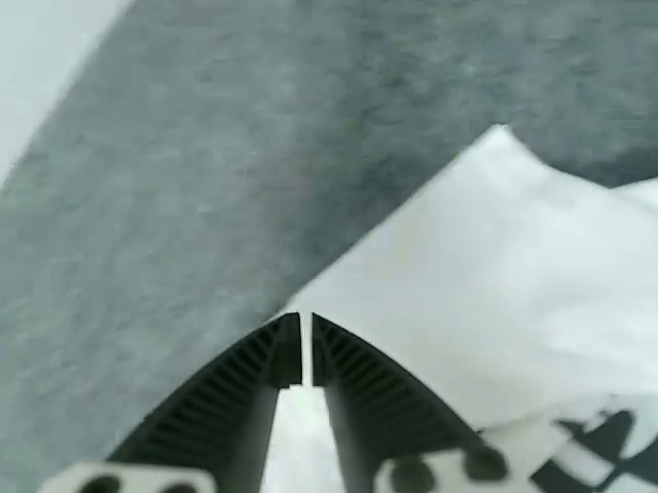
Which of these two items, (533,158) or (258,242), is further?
(258,242)

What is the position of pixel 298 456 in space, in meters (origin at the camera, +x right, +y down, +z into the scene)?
(-0.012, 0.086, 0.191)

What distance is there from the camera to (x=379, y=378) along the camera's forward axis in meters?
0.102

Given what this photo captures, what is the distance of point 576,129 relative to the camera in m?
0.178

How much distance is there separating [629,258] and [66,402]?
258 millimetres

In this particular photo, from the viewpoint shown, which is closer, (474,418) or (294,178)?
(474,418)

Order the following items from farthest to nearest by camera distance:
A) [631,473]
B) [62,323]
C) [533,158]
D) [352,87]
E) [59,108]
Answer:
[59,108], [62,323], [352,87], [533,158], [631,473]

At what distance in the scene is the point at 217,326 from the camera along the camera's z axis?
0.698 feet

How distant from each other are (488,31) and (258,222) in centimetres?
12.8

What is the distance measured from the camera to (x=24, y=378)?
0.804ft

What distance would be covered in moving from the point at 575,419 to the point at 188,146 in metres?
0.205

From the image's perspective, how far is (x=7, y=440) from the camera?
243mm

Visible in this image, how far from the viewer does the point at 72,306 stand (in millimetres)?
242

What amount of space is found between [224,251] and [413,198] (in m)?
0.091

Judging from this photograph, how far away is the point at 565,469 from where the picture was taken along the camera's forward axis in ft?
0.528

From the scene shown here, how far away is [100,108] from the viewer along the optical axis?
257mm

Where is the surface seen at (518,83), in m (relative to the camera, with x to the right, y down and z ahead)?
(0.077, -0.066, 0.187)

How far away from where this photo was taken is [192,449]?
83 mm

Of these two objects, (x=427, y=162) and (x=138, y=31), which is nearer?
(x=427, y=162)

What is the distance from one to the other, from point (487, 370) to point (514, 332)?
0.017m

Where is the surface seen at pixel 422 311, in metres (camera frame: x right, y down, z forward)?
(0.038, 0.026, 0.185)

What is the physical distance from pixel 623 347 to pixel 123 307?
0.215 metres

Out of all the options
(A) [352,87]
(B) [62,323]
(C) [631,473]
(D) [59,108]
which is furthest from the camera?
(D) [59,108]
